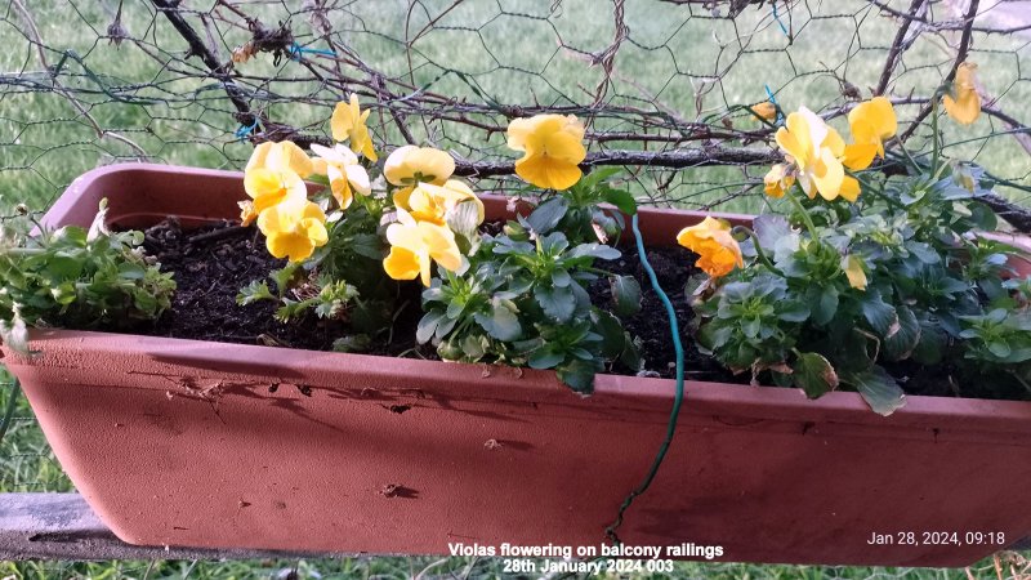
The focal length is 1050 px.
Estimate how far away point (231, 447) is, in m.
0.630
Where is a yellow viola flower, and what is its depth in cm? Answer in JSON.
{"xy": [816, 156], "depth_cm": 59.0}
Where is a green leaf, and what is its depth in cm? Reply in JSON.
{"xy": [876, 389], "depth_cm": 60.2}
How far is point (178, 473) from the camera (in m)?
0.648
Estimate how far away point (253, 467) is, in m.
0.640
